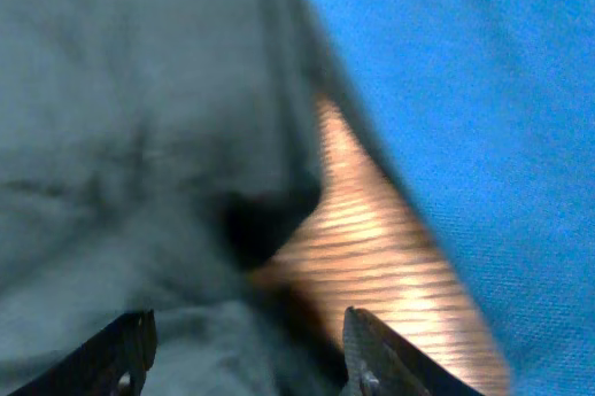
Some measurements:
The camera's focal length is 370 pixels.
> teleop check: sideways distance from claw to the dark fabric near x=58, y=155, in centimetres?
left: 8.5 cm
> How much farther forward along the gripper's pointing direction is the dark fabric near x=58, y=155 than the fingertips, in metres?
approx. 0.083 m
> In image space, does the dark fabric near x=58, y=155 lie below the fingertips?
no
